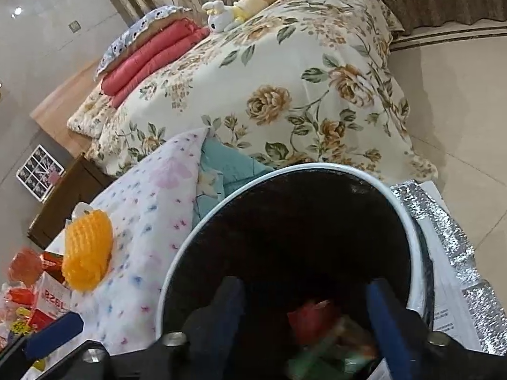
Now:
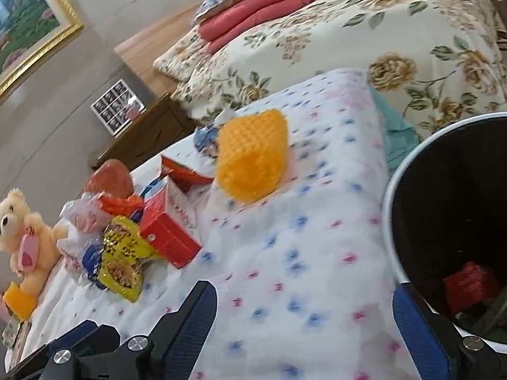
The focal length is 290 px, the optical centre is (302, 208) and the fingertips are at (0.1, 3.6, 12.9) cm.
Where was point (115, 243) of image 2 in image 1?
[19, 330]
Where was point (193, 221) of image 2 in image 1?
[67, 306]
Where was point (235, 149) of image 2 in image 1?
[67, 254]
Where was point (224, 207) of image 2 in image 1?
[81, 293]
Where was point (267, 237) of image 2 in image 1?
[96, 321]
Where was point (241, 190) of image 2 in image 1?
[81, 283]
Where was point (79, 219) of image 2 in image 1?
out of view
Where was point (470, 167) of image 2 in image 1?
[265, 226]
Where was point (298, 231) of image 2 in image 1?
[108, 317]
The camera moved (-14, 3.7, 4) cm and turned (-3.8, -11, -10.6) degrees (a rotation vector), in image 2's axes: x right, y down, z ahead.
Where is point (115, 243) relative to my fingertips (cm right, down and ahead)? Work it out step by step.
Match in image 1: (19, 330)
Lens distortion: too large to triangulate
Depth ≈ 21.4 cm
Right of the camera ≈ -16.4 cm
Down from the camera ≈ 3.0 cm
Offset = (right, down, depth) - fingertips = (-16.4, 3.0, 21.4) - (0.1, 3.6, 12.9) = (-16.5, -0.6, 8.5) cm
Between the fingers? no
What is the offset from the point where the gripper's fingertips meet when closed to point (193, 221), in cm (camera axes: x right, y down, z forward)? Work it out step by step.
Match in image 1: (67, 306)
Lens distortion: too large to triangulate
Depth ≈ 25.5 cm
Right of the camera ≈ -10.1 cm
Down from the camera ≈ 1.2 cm
Offset = (right, down, depth) - fingertips = (-10.1, 1.2, 25.5) - (0.1, 3.6, 12.9) = (-10.2, -2.4, 12.6) cm
Between the fingers? no
